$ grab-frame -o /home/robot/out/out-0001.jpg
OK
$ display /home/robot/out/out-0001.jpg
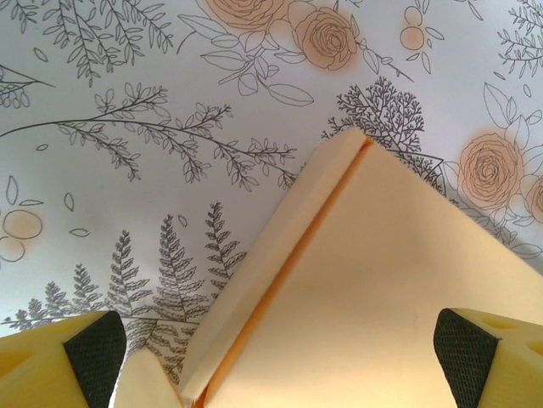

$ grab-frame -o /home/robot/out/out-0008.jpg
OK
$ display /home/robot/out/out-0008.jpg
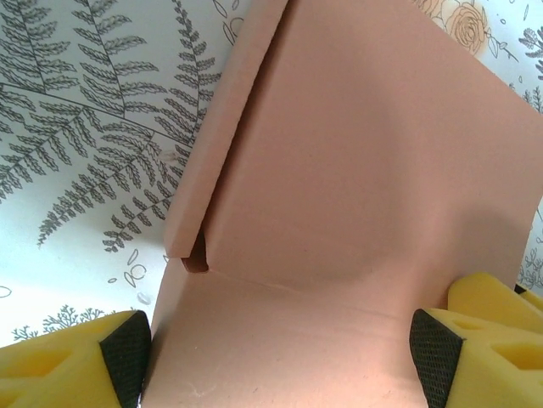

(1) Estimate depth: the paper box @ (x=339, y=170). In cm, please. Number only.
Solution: 10.5
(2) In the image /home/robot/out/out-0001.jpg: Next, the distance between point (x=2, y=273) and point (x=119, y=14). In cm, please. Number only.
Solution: 10.7
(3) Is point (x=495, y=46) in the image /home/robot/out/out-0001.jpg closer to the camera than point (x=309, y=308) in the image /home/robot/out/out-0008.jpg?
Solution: No
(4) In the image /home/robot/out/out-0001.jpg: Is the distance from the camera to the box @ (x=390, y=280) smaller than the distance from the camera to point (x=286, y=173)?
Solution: Yes
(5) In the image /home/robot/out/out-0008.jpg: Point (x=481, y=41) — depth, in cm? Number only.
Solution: 17.8
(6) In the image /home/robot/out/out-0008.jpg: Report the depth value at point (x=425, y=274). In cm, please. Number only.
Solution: 11.9
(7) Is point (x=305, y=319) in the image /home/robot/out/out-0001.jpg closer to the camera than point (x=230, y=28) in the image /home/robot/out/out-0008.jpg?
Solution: Yes
